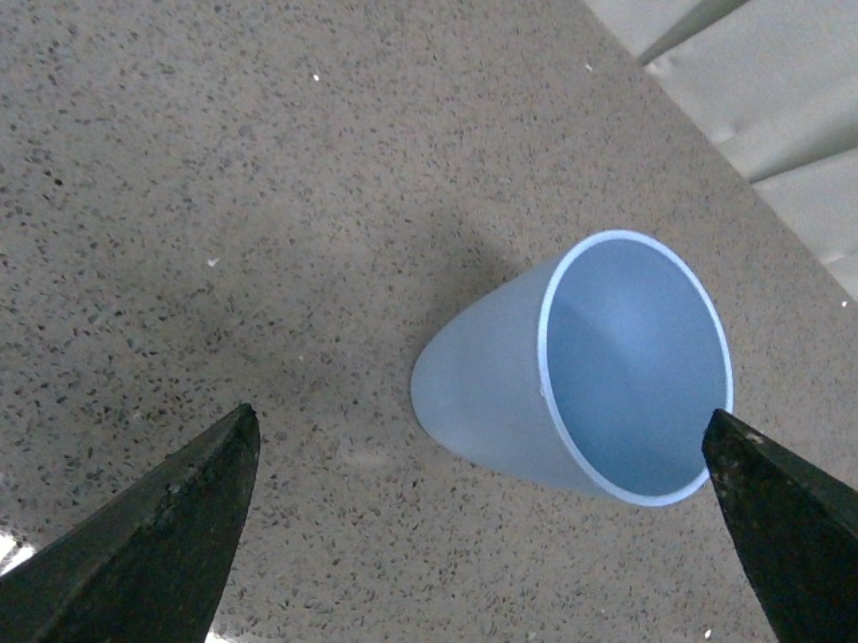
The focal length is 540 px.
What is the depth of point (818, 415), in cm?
37.9
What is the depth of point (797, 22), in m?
0.301
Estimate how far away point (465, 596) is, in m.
0.225
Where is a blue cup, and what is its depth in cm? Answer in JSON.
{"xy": [626, 401], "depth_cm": 19.2}
